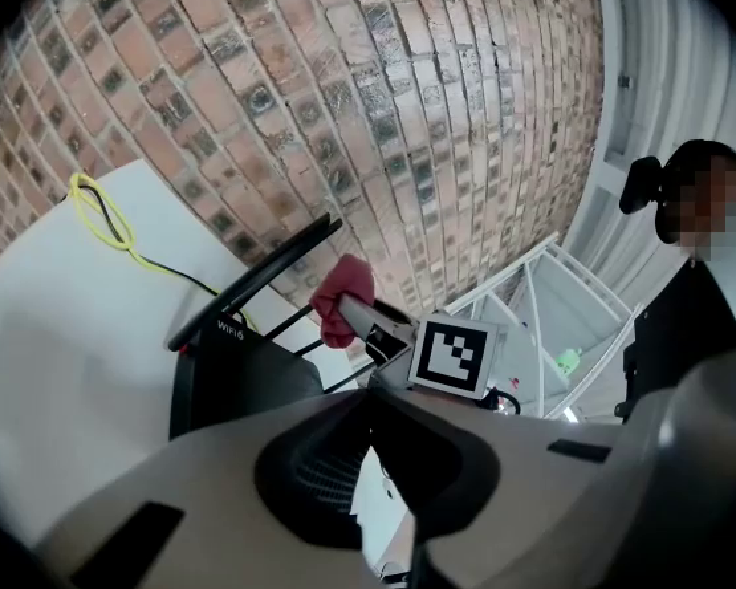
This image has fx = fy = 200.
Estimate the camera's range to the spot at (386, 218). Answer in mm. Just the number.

475

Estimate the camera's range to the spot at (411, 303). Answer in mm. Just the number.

797

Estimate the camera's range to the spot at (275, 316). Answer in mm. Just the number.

433

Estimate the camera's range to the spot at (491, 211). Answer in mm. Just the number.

601

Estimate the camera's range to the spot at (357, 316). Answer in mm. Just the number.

232

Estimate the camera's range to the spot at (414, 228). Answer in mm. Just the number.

531

